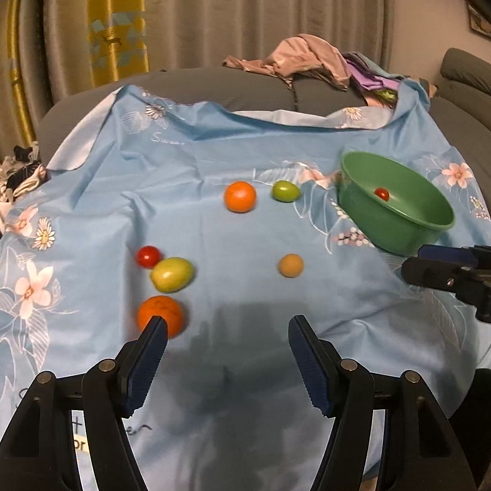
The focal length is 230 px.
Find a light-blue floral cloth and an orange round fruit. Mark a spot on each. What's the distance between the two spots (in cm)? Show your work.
Light-blue floral cloth: pixel (79, 285), depth ≈ 24.5 cm
Orange round fruit: pixel (163, 306), depth ≈ 19.5 cm
Gap across the image ≈ 13.0 cm
Depth gap = 24.5 - 19.5 = 5.0 cm
Total distance = √(gap across the image² + depth gap²) = √(13.0² + 5.0²) = 13.9 cm
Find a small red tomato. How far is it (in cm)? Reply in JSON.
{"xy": [148, 256], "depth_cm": 25.4}
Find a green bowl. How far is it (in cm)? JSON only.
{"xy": [415, 220], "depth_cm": 20.4}
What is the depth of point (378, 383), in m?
0.064
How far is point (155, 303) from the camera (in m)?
0.195
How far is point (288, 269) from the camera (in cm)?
24.4
